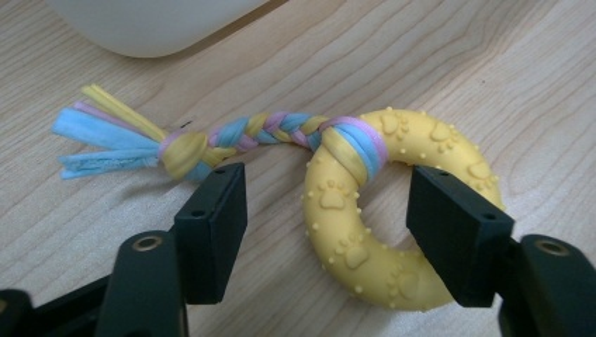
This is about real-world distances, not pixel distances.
Question: Could you work out the distance between the spot at pixel (478, 318) and the spot at pixel (16, 25)?
Answer: About 0.23m

Question: What depth would a depth sensor at the camera report for the spot at pixel (0, 219)?
Answer: About 0.11m

Question: Depth of the spot at pixel (568, 104) minus depth of the spot at pixel (478, 318)?
Answer: About 0.03m

Question: Need the closer of the spot at pixel (42, 202) and the spot at pixel (203, 228) to the camera.
Answer: The spot at pixel (203, 228)

